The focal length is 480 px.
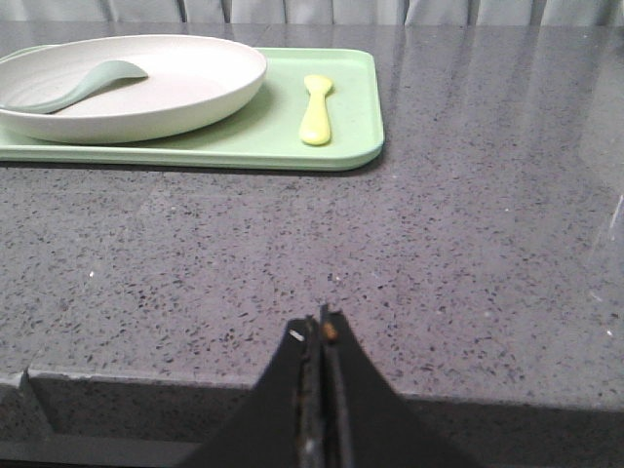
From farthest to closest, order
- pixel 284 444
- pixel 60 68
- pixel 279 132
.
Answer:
1. pixel 60 68
2. pixel 279 132
3. pixel 284 444

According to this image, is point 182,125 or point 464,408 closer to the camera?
point 464,408

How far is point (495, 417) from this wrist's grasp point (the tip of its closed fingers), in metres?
0.090

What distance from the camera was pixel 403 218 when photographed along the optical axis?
264 millimetres

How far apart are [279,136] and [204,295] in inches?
6.77

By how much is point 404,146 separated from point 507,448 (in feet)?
0.707

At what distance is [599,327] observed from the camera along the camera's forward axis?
0.643 feet

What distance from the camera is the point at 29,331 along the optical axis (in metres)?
0.196

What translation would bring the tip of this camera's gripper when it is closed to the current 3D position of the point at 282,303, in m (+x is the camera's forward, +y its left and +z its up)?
(0.092, 0.015, -0.003)

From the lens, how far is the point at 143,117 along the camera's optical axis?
30.7cm

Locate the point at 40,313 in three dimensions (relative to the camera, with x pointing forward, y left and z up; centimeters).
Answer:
(20.4, 11.3, -3.8)

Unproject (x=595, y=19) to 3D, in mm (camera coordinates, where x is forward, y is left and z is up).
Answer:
(667, -395, 281)

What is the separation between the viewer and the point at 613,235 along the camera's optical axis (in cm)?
24.9

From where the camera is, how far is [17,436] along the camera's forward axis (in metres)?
0.188

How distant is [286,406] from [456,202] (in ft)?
0.736

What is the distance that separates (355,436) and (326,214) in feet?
0.668

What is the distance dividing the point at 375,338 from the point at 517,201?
141 mm

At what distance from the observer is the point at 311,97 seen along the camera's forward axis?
16.10 inches

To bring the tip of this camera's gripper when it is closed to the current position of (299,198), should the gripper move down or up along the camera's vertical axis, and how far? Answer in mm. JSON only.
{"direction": "up", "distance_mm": 46}

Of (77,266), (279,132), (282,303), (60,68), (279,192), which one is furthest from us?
(60,68)

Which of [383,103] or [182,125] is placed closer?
[182,125]

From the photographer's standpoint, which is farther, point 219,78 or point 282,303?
point 219,78

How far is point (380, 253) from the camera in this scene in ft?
0.777

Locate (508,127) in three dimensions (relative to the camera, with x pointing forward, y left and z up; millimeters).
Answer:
(371, -153, 73)

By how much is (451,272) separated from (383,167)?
0.360 ft

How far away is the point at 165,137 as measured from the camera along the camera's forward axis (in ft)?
1.143

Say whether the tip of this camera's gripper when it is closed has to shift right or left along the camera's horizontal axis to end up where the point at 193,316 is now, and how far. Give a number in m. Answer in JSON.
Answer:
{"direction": "left", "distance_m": 0.051}
